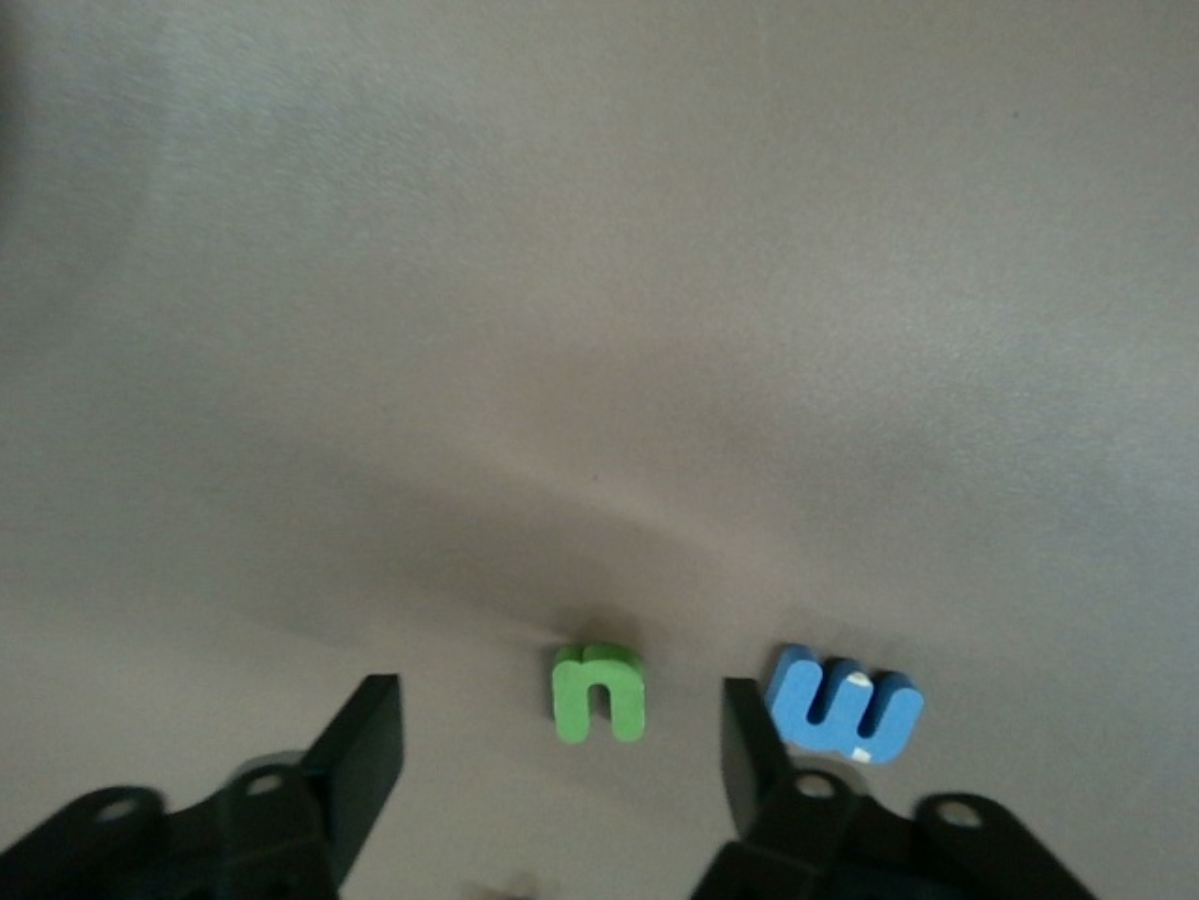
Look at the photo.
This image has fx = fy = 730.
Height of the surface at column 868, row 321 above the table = 0 millimeters
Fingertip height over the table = 28 millimeters
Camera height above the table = 172 millimeters
